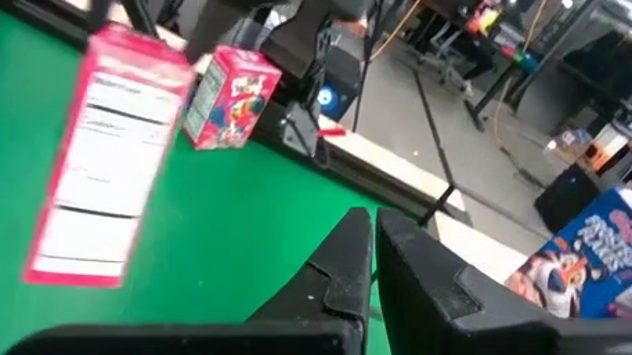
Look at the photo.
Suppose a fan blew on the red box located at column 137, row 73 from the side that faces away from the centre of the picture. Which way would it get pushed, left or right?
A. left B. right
B
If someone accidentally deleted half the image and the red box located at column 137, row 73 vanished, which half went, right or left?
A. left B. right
A
